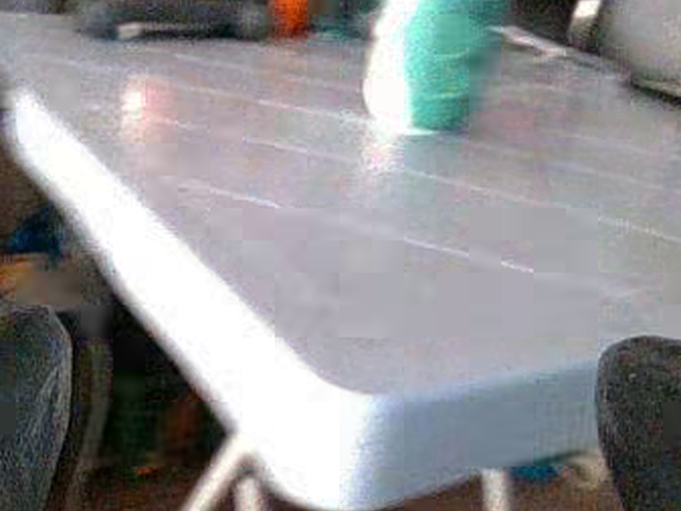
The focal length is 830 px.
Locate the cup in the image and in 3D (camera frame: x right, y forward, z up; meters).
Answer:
[435, 57], at (0.062, 0.555, 0.130)

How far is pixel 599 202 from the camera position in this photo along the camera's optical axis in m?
0.500

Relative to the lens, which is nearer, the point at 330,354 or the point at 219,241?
the point at 330,354

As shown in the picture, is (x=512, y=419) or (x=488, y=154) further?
(x=488, y=154)

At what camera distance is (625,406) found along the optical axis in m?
0.098

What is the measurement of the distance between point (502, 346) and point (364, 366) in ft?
0.195

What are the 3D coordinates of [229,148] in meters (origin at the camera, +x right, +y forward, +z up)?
(-0.067, 0.497, 0.064)

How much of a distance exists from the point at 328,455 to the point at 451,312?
3.72 inches

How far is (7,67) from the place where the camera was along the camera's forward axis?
62.6 cm

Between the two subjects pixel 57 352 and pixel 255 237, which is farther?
pixel 255 237

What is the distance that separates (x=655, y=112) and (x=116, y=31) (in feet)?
1.733

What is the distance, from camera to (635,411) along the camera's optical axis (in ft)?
0.314

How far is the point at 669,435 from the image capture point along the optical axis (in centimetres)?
8.8

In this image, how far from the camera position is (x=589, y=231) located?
17.63 inches

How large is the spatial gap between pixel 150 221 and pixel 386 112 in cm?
25.5

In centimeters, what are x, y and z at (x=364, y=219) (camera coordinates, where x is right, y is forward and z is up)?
(1.2, 41.1, 1.8)

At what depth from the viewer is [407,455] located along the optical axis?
26.9 centimetres

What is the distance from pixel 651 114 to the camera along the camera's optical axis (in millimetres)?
821
